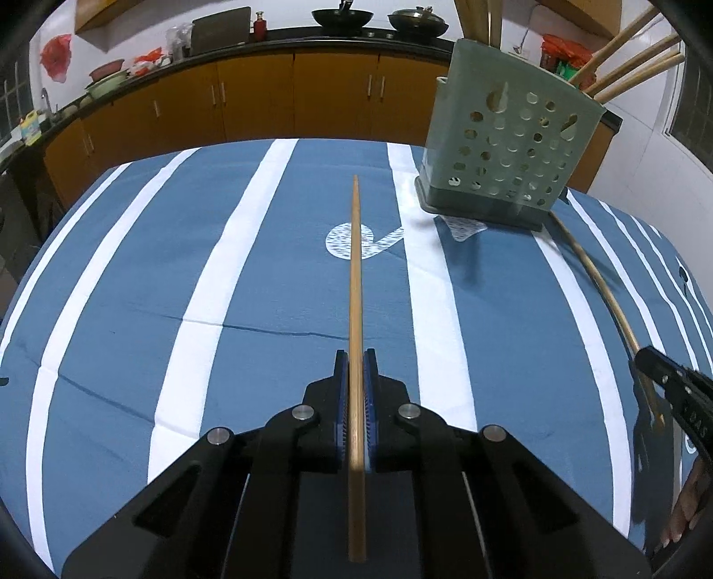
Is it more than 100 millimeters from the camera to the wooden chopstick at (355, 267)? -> yes
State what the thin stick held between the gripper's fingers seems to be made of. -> It seems to be made of wood.
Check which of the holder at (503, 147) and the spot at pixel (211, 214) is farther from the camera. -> the spot at pixel (211, 214)
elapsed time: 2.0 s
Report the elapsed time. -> 2.0 seconds
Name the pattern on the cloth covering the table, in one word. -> Striped
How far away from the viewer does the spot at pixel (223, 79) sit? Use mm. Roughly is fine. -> around 905 millimeters
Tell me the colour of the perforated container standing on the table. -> The container is greyish green.
